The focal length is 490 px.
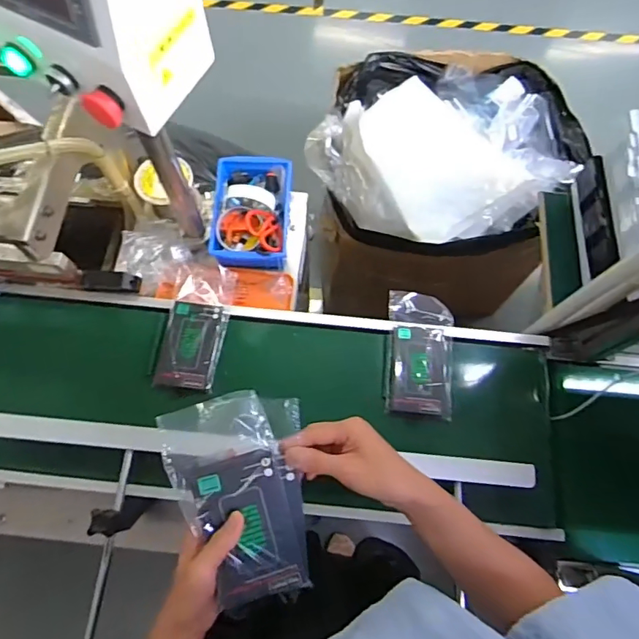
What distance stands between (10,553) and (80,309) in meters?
0.994

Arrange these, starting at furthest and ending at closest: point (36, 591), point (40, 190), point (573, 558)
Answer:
1. point (36, 591)
2. point (573, 558)
3. point (40, 190)

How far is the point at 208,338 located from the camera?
0.748 metres

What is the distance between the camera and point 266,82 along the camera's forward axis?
7.496ft

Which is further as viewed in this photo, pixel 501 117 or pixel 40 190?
pixel 501 117

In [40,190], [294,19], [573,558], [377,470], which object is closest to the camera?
[377,470]

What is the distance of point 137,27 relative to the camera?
0.419m

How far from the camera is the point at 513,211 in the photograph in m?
1.185

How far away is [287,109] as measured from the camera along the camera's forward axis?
233.4 cm

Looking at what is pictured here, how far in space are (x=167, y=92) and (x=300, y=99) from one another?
1.966m

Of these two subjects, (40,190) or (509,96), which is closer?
(40,190)

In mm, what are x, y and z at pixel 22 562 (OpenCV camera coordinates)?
(-826, 675, 1361)

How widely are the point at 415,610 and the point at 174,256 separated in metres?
0.665

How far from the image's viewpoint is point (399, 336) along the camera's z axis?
29.41 inches

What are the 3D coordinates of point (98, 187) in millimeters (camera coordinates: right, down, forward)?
(-395, -236, 874)

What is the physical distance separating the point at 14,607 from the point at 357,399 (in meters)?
1.231

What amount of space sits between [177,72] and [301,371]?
0.532 meters

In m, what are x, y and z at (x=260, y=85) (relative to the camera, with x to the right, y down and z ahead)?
(-0.277, -1.099, 2.304)

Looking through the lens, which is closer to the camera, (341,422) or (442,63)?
(341,422)

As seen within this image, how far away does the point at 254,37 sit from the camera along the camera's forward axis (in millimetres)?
2169

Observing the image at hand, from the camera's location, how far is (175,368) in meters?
0.729

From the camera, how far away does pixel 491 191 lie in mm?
1027

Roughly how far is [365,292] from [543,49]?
1342mm
